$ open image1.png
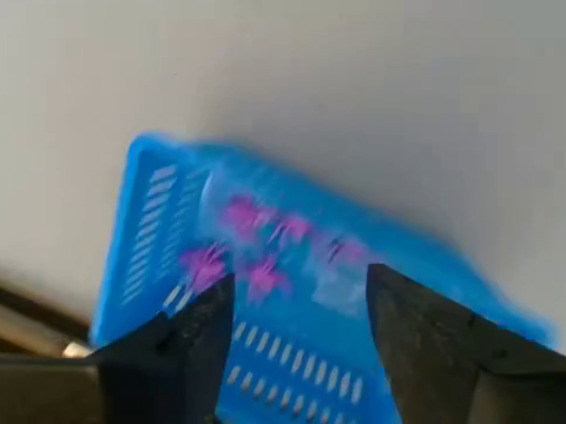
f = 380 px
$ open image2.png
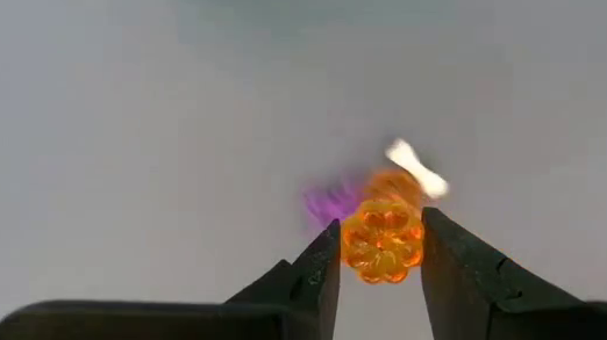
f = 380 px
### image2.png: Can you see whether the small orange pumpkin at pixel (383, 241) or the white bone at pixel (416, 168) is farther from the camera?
The white bone.

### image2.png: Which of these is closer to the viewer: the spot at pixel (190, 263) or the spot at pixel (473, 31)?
The spot at pixel (473, 31).

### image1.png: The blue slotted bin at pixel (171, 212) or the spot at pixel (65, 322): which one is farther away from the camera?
The spot at pixel (65, 322).

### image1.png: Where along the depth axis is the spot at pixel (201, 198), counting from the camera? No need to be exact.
20 cm.

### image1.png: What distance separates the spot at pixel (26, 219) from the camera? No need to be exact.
23 cm.

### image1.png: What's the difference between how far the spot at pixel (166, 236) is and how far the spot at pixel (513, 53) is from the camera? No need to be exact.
3 cm.

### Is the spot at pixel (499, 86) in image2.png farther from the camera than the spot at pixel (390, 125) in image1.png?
No.

